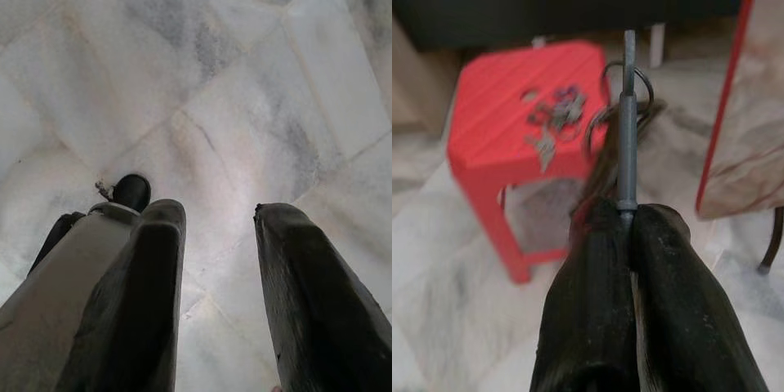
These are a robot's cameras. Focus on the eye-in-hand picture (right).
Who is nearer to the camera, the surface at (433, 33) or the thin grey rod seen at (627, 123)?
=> the thin grey rod seen at (627, 123)
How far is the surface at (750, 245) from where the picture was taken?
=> ~0.838 m
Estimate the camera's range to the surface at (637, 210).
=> ~0.090 m
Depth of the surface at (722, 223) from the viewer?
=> ~0.877 m
